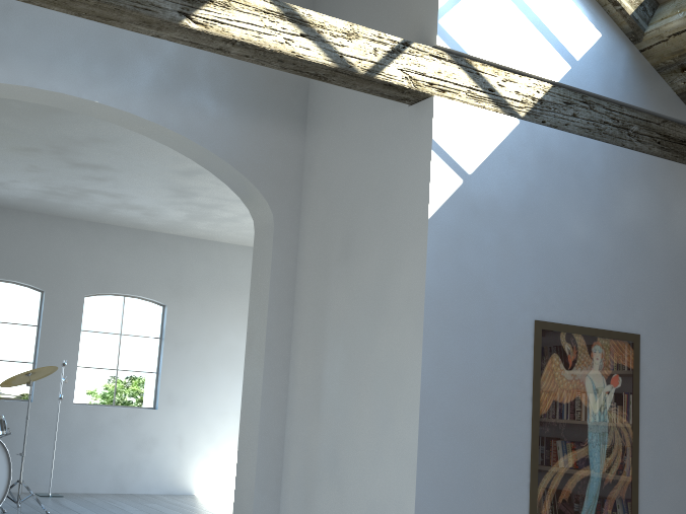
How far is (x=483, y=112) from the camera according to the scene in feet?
14.6

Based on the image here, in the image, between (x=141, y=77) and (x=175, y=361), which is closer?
(x=141, y=77)

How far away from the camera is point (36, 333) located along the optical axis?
9523 mm

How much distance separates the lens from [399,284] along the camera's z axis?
170 inches

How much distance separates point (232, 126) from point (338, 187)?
729mm

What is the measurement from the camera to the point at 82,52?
4.73 m

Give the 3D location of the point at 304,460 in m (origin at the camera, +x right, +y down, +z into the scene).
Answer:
(-0.21, 1.11, 4.87)

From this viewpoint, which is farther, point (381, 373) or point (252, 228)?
point (252, 228)

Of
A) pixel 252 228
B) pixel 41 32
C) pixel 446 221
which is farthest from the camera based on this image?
pixel 252 228

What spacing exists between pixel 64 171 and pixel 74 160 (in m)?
0.45

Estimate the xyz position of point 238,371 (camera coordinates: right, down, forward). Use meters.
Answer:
(-1.23, 1.36, 10.60)

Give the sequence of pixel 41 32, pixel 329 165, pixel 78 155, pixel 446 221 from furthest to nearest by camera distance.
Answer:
1. pixel 78 155
2. pixel 329 165
3. pixel 41 32
4. pixel 446 221

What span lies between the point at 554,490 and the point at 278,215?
2134 mm

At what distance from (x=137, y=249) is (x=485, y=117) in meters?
6.44

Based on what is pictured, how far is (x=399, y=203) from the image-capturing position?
4.43m

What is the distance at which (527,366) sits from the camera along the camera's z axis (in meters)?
4.41

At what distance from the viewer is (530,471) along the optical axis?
171 inches

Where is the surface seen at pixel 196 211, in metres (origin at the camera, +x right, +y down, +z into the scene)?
(-1.48, -0.46, 9.00)

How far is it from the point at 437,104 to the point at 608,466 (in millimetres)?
2025

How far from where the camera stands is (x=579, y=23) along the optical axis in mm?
4875

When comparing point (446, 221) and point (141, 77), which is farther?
point (141, 77)

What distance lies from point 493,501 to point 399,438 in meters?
0.54

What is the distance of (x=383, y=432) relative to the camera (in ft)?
14.0
